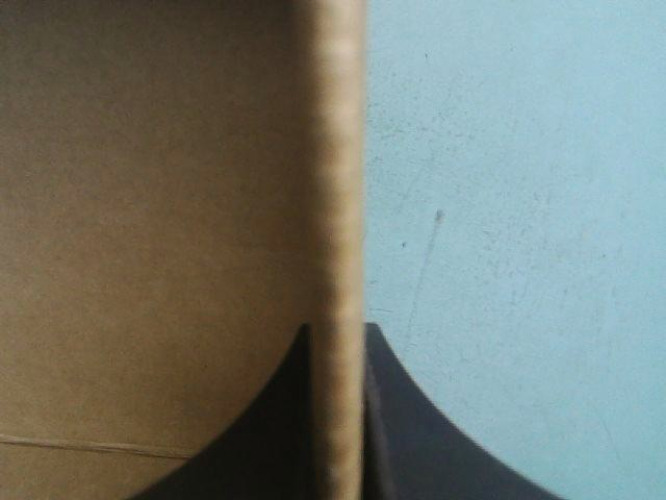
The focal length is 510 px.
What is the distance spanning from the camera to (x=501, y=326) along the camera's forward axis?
1.287 ft

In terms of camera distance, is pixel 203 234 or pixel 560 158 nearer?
pixel 203 234

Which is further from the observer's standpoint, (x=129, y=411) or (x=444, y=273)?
(x=444, y=273)

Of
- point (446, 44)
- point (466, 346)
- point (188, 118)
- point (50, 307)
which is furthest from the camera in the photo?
point (446, 44)

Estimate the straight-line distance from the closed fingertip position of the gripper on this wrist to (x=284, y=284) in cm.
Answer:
4.6

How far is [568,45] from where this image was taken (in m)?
0.46

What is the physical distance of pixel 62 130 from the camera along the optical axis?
0.498ft

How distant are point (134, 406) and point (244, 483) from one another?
0.452 ft

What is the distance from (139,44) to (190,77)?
0.053ft

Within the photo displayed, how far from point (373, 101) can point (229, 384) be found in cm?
31.6

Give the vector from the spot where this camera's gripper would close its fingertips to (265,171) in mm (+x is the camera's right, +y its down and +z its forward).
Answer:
(-21, -48, 29)

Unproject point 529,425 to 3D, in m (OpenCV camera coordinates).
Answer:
(0.143, 0.144, 0.375)

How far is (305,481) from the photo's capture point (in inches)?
2.49

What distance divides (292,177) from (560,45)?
0.40m

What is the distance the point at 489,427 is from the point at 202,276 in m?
0.29

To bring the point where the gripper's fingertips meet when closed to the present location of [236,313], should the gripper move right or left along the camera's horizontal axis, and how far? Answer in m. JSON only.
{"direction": "left", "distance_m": 0.032}

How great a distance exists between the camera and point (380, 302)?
39.4cm

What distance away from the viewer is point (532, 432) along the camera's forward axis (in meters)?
0.37

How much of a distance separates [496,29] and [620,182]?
0.17 metres

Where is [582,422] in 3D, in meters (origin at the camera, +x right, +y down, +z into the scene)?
(0.182, 0.143, 0.376)

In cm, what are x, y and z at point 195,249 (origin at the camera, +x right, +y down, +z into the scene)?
(-4.3, 0.7, 16.0)

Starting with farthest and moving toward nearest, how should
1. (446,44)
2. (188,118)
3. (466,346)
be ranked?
(446,44)
(466,346)
(188,118)

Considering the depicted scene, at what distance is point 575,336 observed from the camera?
0.39 meters

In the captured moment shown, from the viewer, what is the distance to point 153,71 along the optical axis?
0.14 metres

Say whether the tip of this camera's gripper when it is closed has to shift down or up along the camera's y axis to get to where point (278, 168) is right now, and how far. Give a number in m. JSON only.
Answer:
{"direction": "up", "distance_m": 0.049}

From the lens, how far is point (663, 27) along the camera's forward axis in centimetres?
46.6

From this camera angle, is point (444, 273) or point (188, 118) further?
point (444, 273)
